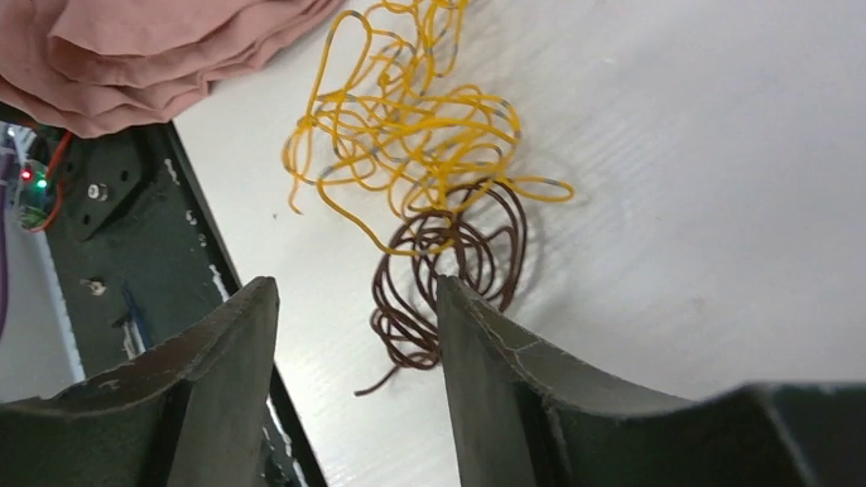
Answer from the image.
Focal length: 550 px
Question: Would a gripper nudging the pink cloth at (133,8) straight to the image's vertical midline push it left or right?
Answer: right

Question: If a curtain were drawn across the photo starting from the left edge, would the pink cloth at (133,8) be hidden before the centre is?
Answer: yes

